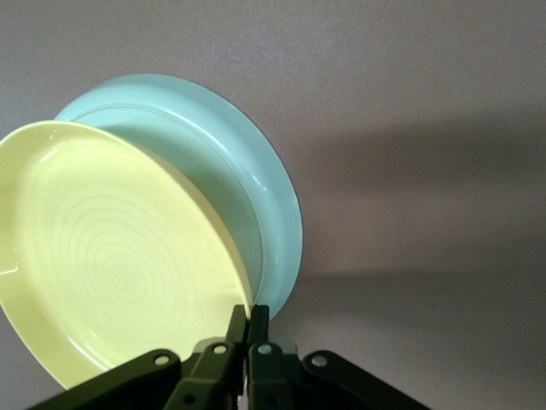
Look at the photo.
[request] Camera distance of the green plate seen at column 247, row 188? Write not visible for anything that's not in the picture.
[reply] around 176 mm
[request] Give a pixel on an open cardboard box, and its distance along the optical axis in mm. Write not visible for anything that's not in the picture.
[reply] not visible
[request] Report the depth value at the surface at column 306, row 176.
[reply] around 176 mm
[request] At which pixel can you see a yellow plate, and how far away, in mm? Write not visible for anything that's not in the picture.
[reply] column 111, row 256, 199 mm
